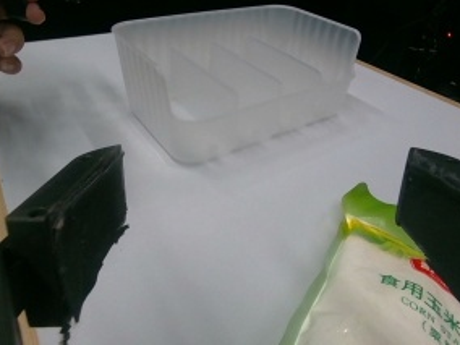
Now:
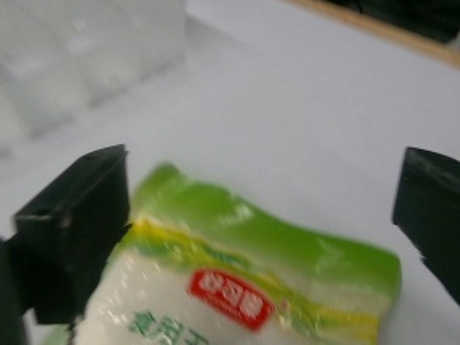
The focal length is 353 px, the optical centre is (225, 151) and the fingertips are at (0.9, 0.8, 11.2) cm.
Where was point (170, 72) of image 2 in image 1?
[329, 124]
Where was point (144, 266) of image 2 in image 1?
[372, 249]
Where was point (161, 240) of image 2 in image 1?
[375, 234]
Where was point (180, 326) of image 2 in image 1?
[420, 287]
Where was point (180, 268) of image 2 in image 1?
[397, 253]
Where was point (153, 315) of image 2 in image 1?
[395, 277]
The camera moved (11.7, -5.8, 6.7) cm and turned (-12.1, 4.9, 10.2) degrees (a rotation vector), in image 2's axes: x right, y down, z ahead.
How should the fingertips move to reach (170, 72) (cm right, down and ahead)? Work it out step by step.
Same point in image 1: (329, 124)
Lens distortion: small
Corrected for the turn = (329, 124) rotated by (12.1, -4.9, -10.2) degrees = (288, 32)
Disparity in x = 288 - 170 = 118 px
Pixels from centre = 288 - 225 = 63 px
Depth = (focal length * move right - pixels from centre * move ahead) / disparity = (353 * 11.7 - 63 * 6.7) / 118 = (4130.1 - 422.1) / 118 = 3708 / 118 = 31.4 cm
Right of the camera = (x - centre x) * depth / focal length = (170 - 225) * 31.4 / 353 = -4.9 cm
Down from the camera = (y - centre y) * depth / focal length = (72 - 151) * 31.4 / 353 = -7.0 cm
Offset = (right, down, depth) - fingertips = (-4.9, -7.0, 31.4) - (0.9, 0.8, 11.2) = (-5.8, -7.8, 20.2) cm
Between the fingers? no
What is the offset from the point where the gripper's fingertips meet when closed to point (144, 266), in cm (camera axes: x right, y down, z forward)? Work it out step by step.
Same point in image 1: (372, 249)
Lens distortion: small
Corrected for the turn = (372, 249) rotated by (12.1, -4.9, -10.2) degrees = (342, 148)
Disparity in x = 342 - 144 = 198 px
Pixels from centre = 342 - 225 = 117 px
Depth = (focal length * move right - pixels from centre * move ahead) / disparity = (353 * 11.7 - 117 * 6.7) / 198 = (4130.1 - 783.9) / 198 = 3346.2 / 198 = 16.9 cm
Right of the camera = (x - centre x) * depth / focal length = (144 - 225) * 16.9 / 353 = -3.9 cm
Down from the camera = (y - centre y) * depth / focal length = (266 - 151) * 16.9 / 353 = 5.5 cm
Offset = (right, down, depth) - fingertips = (-3.9, 5.5, 16.9) - (0.9, 0.8, 11.2) = (-4.8, 4.7, 5.7) cm
Between the fingers? no
